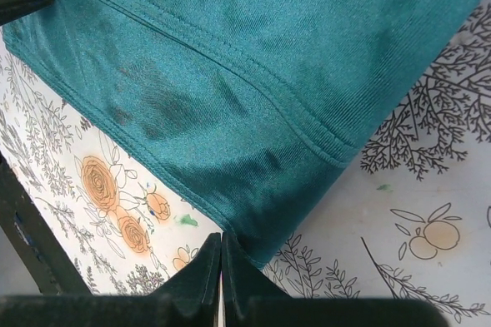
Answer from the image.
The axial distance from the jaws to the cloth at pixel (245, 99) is 2.9 centimeters.
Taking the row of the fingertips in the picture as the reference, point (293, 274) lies below it.
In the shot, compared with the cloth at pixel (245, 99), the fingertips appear lower.
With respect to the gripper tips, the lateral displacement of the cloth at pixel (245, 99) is 0.9 centimeters to the right.
